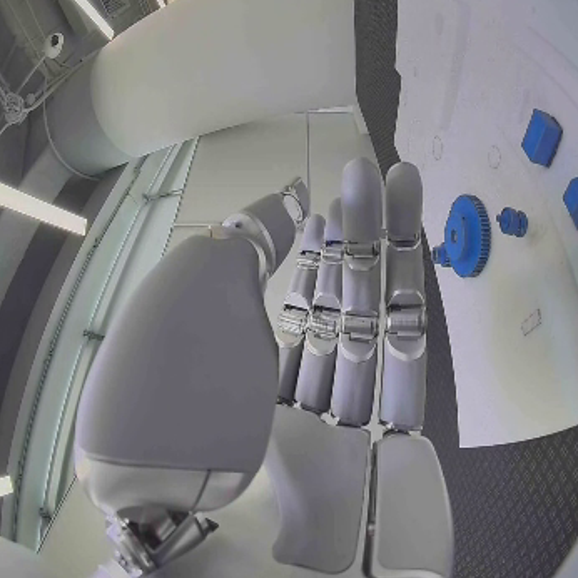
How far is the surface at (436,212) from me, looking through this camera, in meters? ~0.240 m
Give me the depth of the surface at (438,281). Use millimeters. ~251 mm
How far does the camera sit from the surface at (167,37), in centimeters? ~71.0 cm
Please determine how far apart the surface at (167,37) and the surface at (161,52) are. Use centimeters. ~8.3 cm
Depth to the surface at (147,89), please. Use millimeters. ~891 mm
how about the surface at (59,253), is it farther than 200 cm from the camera No
